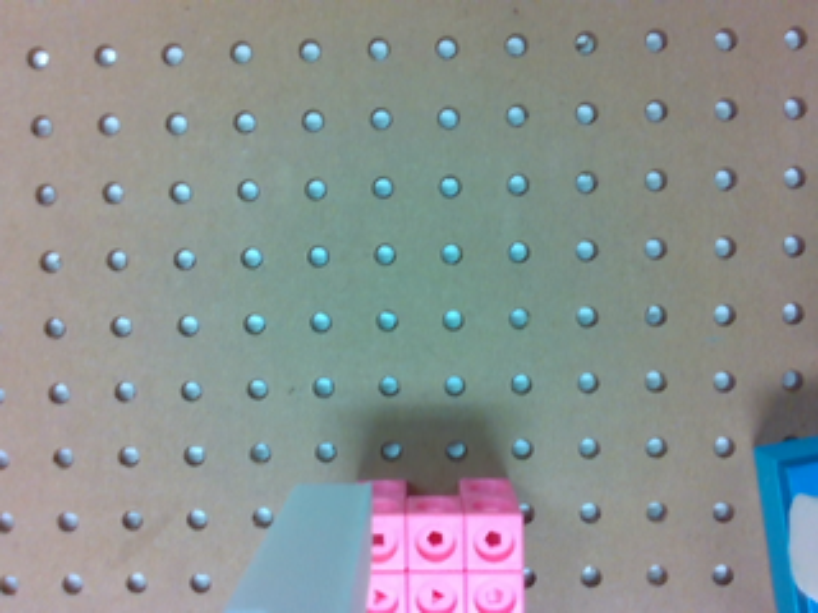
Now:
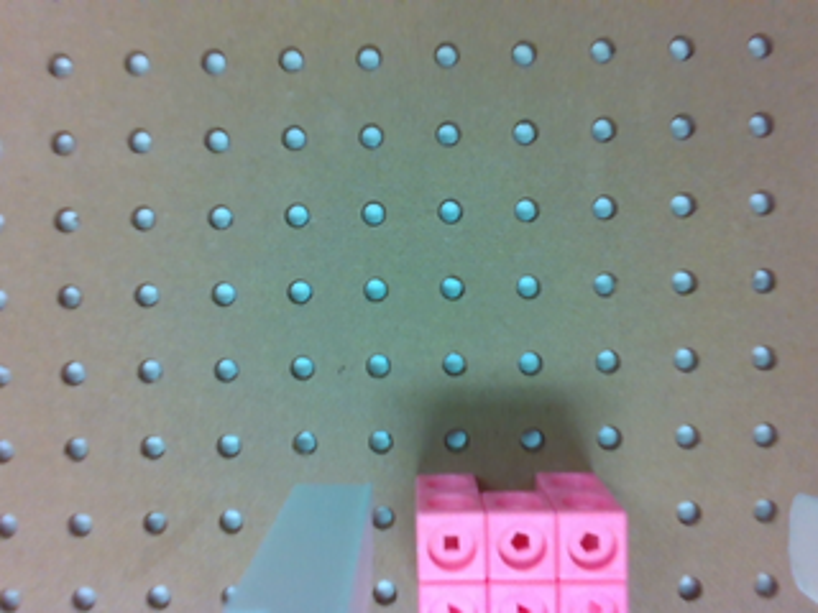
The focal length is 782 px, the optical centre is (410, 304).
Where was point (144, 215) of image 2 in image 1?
[118, 257]
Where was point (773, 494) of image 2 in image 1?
[663, 497]
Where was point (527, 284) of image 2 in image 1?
[453, 318]
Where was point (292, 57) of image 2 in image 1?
[246, 119]
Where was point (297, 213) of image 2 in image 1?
[252, 255]
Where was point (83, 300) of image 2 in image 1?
[66, 330]
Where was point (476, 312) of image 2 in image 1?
[408, 342]
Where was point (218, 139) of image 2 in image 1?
[182, 190]
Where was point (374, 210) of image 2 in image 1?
[319, 253]
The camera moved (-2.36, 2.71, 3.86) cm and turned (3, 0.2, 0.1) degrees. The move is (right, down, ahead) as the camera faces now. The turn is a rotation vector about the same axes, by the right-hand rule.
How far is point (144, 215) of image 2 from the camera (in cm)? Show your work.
Same point in image 1: (118, 257)
Lens distortion: small
With the camera's turn undone = (118, 257) rotated by (-3, -0.2, -0.1) degrees = (115, 298)
Disparity in y = 298 − 215 = 83 px
Pixels from centre = 298 − 304 = -6 px
Depth = (focal length × move down − pixels from centre × move ahead) / disparity = (782 × 2.71 − (-6) × 3.86) / 83 = (2119.22 − (-23.16)) / 83 = 2142.38 / 83 = 25.8 cm
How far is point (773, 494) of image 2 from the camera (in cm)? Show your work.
Same point in image 1: (663, 497)
Lens distortion: small
With the camera's turn undone = (663, 497) rotated by (-3, -0.2, -0.1) degrees = (664, 540)
Disparity in x = 664 − 773 = -109 px
Pixels from centre = 664 − 410 = 254 px
Depth = (focal length × move right − pixels from centre × move ahead) / disparity = (782 × (-2.36) − 254 × 3.86) / (-109) = (-1845.52 − 980.44) / (-109) = -2825.96 / (-109) = 25.9 cm
